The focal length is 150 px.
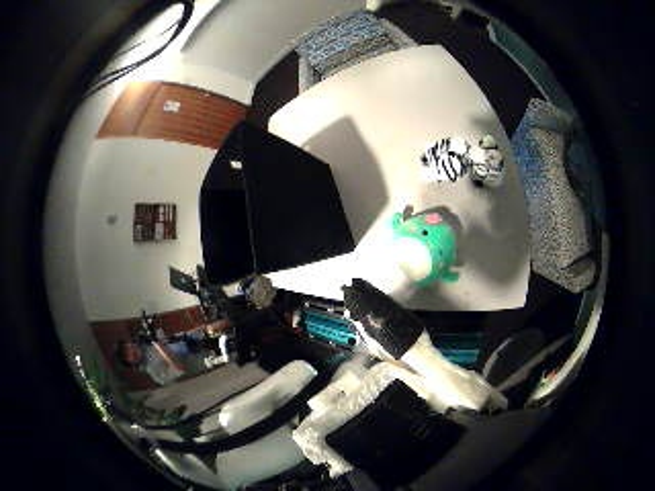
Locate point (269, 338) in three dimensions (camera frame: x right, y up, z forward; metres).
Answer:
(-0.525, -0.908, 1.241)

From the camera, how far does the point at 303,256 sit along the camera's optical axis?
0.24 metres

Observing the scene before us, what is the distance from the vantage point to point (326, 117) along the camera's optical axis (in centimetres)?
42.7

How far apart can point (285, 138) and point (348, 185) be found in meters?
0.39

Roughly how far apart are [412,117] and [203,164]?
10.035ft

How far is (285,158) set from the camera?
10.65 inches

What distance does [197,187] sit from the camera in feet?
6.56

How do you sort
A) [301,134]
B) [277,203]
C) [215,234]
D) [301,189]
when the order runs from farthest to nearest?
[301,134] > [215,234] > [301,189] > [277,203]

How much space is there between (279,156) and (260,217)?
0.467 feet

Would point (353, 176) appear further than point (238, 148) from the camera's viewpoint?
Yes

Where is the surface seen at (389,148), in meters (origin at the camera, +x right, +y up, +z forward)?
(0.160, 0.232, 0.327)

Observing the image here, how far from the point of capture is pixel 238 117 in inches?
90.98

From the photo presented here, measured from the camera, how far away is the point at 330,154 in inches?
16.89

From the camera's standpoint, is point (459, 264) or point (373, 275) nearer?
point (459, 264)

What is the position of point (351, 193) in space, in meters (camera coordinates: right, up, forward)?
(0.069, 0.130, 0.398)

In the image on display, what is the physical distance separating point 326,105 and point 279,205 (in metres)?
0.47

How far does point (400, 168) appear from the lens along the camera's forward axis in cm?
31.9

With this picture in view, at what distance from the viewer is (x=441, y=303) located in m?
0.28

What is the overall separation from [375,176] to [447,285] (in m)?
0.30

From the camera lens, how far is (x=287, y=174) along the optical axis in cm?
26.2

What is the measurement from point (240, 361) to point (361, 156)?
131.6 cm

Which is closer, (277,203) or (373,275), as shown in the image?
(277,203)

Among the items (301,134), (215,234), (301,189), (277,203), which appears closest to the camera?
(277,203)
